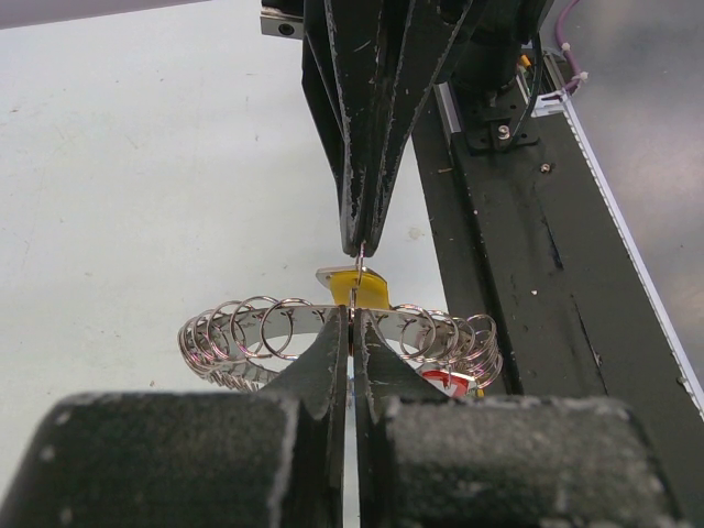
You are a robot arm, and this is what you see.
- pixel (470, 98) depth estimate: 44.4 centimeters
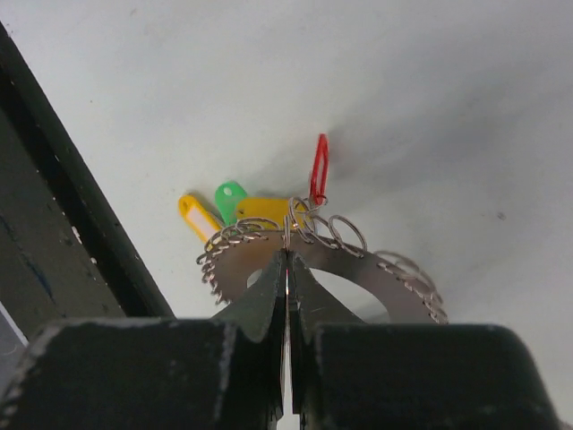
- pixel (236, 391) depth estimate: 4.0 centimeters
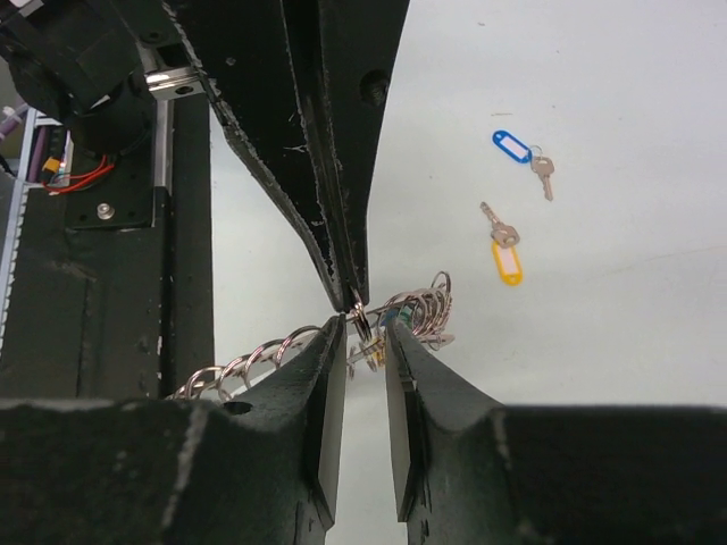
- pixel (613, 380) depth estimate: 39.3 centimeters
